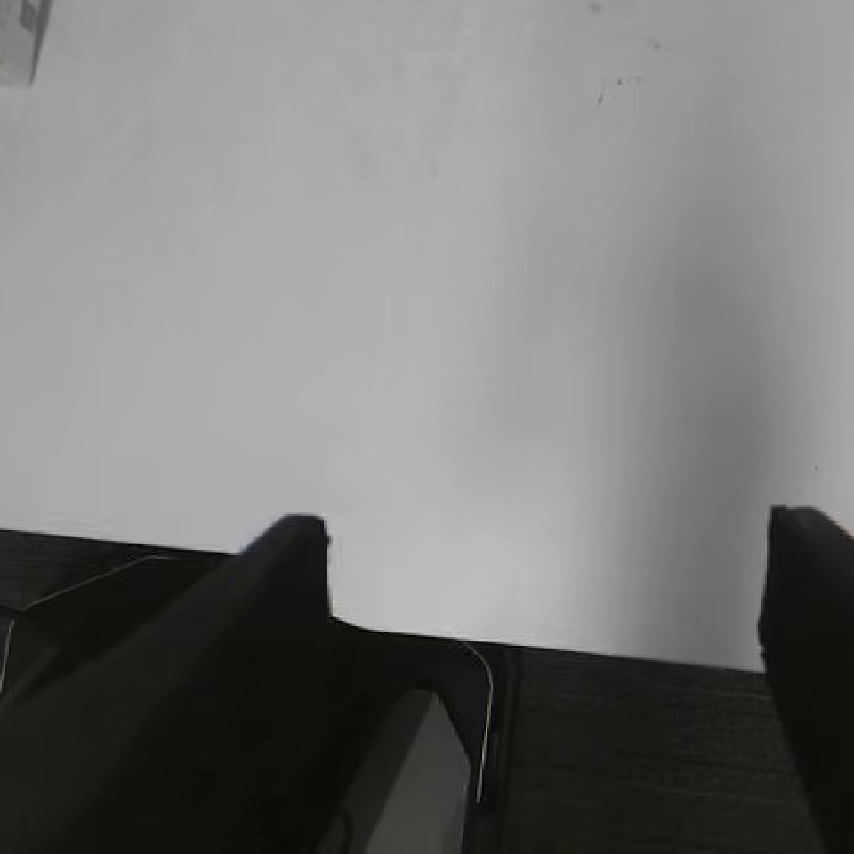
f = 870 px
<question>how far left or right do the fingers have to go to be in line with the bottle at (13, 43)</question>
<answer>left 20.4 centimetres</answer>
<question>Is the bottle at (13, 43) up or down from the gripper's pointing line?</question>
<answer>up</answer>
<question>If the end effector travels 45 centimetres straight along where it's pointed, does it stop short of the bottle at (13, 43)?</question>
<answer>no</answer>
